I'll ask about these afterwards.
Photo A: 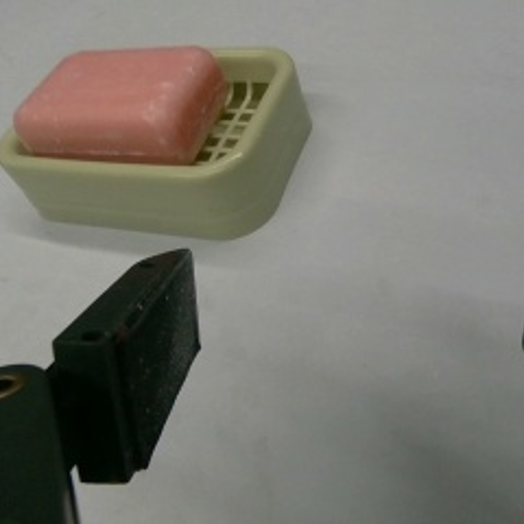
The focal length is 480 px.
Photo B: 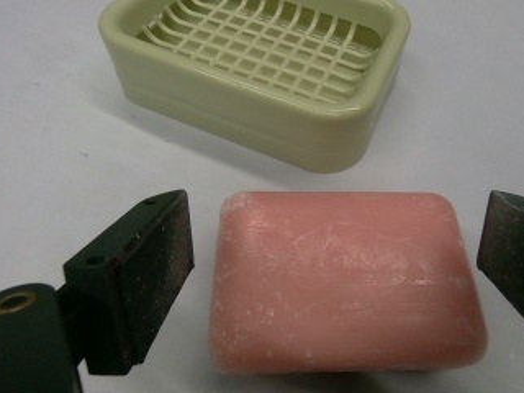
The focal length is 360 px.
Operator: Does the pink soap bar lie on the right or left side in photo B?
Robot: Right
